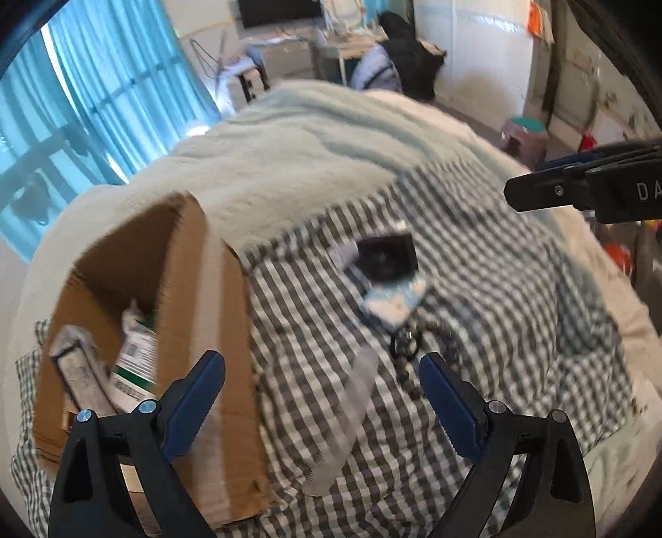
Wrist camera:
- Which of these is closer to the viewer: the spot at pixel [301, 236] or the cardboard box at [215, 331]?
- Pretty sure it's the cardboard box at [215, 331].
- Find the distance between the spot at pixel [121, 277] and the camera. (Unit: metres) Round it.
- 0.25 m or so.
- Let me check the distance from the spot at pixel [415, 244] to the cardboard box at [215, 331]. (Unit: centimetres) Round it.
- They're about 26 cm apart.
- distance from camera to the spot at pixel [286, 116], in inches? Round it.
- About 22 in.
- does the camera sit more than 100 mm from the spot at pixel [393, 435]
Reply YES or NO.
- YES
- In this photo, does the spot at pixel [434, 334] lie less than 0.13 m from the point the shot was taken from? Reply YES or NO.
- NO
